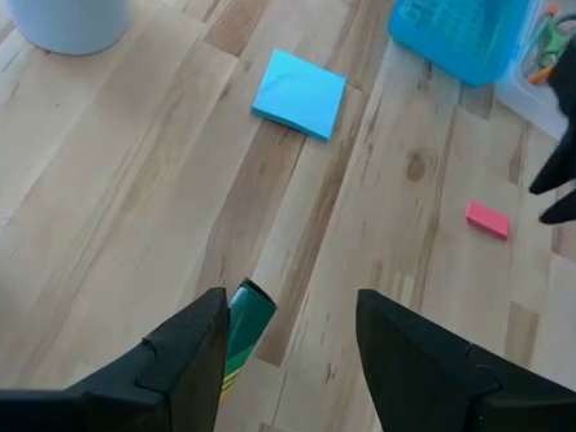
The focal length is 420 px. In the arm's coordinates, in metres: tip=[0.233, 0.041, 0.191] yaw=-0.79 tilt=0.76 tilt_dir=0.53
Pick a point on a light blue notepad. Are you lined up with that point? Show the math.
Light blue notepad: at (297, 101)
Where the gripper would land if lowered straight down: (209, 371)
Offset right in the image: about 0.071 m
Offset up in the image: about 0.241 m
Image right, in the arm's axes = (cos(yaw), sin(yaw)) = (cos(-0.79), sin(-0.79)) = (0.704, -0.710)
Image up, in the arm's axes = (-sin(yaw), cos(yaw)) = (0.710, 0.704)
Move = offset right * image right + offset up * image up = 0.071 * (0.704, -0.710) + 0.241 * (0.710, 0.704) = (0.221, 0.119) m
New position = tip + move = (0.233, 0.041) + (0.221, 0.119) = (0.454, 0.160) m
Distance to move = sqrt(0.221^2 + 0.119^2) = 0.251 m
Lined up (within 0.02 m)? 0.251 >= 0.02, so no
